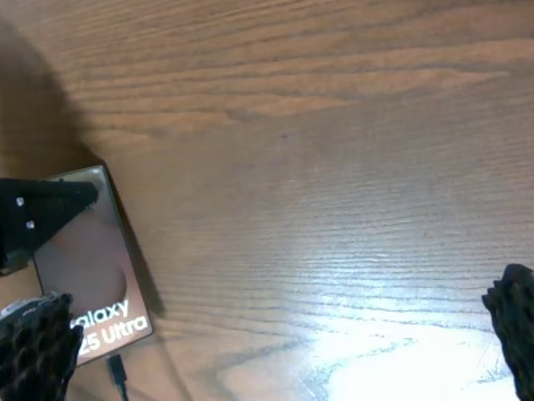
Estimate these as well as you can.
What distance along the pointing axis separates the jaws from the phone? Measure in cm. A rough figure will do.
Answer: 24 centimeters
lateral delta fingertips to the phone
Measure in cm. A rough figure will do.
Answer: Left: 17 centimeters
